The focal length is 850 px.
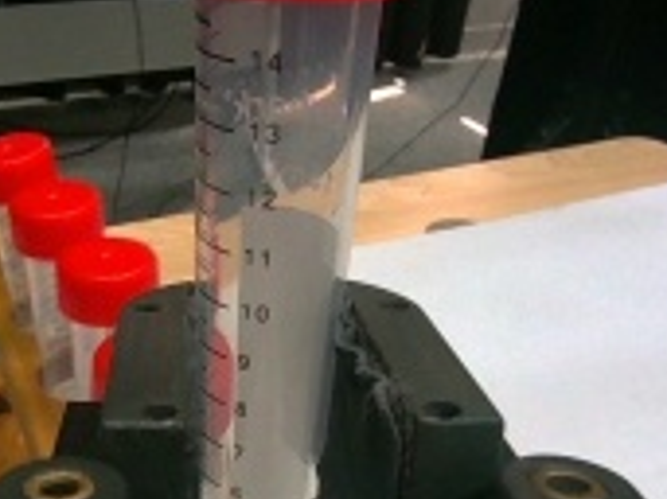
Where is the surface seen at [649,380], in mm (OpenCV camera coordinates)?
(133, 57, 389)

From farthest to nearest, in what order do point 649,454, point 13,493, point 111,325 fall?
point 649,454, point 111,325, point 13,493

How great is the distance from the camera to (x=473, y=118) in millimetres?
2441

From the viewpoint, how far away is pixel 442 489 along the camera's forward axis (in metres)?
0.077

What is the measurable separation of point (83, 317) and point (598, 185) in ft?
1.676

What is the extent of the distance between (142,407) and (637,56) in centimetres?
155.6

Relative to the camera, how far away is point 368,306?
0.097m

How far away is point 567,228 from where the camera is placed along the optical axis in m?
0.509

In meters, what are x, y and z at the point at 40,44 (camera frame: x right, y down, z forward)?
(-0.579, -0.405, 1.640)

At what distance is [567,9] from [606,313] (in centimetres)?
118.2

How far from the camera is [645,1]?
4.820 feet

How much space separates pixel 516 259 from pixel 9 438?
0.287 meters

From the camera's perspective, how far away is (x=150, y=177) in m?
1.893

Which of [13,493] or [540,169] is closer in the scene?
[13,493]

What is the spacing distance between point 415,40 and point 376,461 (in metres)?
2.654

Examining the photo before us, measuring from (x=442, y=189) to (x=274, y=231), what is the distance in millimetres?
512

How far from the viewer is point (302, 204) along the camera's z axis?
77mm

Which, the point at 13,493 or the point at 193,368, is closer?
the point at 13,493

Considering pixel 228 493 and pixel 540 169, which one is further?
pixel 540 169

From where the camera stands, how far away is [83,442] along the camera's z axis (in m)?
0.084

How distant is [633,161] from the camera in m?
0.661

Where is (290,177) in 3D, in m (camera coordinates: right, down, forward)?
(-0.004, -0.006, 0.075)

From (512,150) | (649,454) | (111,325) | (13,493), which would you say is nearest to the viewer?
(13,493)
